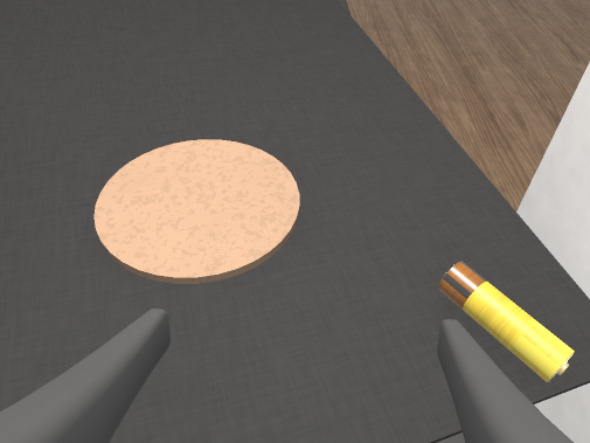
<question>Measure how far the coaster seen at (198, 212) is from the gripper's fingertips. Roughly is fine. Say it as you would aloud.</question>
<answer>three inches</answer>
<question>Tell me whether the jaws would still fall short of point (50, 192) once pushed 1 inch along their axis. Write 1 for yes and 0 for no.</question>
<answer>1</answer>
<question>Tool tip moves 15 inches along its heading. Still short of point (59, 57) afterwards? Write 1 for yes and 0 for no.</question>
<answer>0</answer>
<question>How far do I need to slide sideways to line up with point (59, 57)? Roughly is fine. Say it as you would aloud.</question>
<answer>left by six inches</answer>
